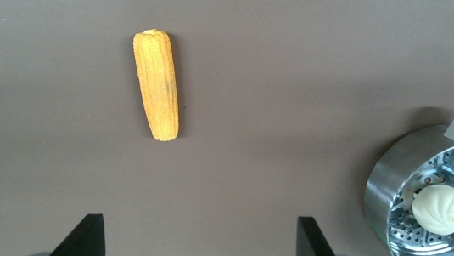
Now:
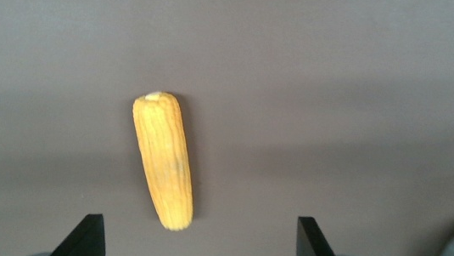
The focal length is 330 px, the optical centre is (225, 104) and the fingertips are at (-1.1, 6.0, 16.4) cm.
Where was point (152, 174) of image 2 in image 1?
[147, 93]
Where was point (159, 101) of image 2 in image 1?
[155, 35]
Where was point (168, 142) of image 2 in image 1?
[161, 67]
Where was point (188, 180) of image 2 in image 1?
[176, 101]
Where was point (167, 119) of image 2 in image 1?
[161, 49]
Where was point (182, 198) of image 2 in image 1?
[171, 115]
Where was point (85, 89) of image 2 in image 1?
[93, 27]
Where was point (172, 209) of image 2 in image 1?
[162, 123]
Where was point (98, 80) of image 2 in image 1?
[104, 20]
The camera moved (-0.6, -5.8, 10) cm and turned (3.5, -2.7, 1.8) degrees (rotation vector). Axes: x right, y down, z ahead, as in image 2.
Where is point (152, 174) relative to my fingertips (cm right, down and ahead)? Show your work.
Same point in image 1: (147, 93)
Lens distortion: small
Corrected for the turn = (147, 93) rotated by (-3.5, 2.7, -1.8) degrees = (163, 115)
Shift in y = 115 − 174 = -59 px
Pixels from centre = 115 − 104 = 11 px
Depth = (focal length × move down − pixels from centre × move ahead) ÷ shift = (330 × (-5.8) − 11 × 10) ÷ (-59) = (-1914 − 110) ÷ (-59) = -2024 ÷ (-59) = 34.3 cm
Right of the camera = (x − centre x) × depth ÷ focal length = (152 − 225) × 34.3 ÷ 330 = -7.6 cm
Down from the camera = (y − centre y) × depth ÷ focal length = (174 − 104) × 34.3 ÷ 330 = 7.3 cm
Offset = (right, down, depth) − fingertips = (-7.6, 7.3, 34.3) − (-1.1, 6.0, 16.4) = (-6.5, 1.3, 17.9) cm
Is that point where the fingertips would close? no
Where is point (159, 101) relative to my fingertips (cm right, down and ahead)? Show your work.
Same point in image 1: (155, 35)
Lens distortion: small
Corrected for the turn = (155, 35) rotated by (-3.5, 2.7, -1.8) degrees = (170, 58)
Shift in y = 58 − 101 = -43 px
Pixels from centre = 58 − 104 = -46 px
Depth = (focal length × move down − pixels from centre × move ahead) ÷ shift = (330 × (-5.8) − (-46) × 10) ÷ (-43) = (-1914 − (-460)) ÷ (-43) = -1454 ÷ (-43) = 33.8 cm
Right of the camera = (x − centre x) × depth ÷ focal length = (159 − 225) × 33.8 ÷ 330 = -6.8 cm
Down from the camera = (y − centre y) × depth ÷ focal length = (101 − 104) × 33.8 ÷ 330 = -0.3 cm
Offset = (right, down, depth) − fingertips = (-6.8, -0.3, 33.8) − (-1.1, 6.0, 16.4) = (-5.7, -6.3, 17.4) cm
Is that point where the fingertips would close? no
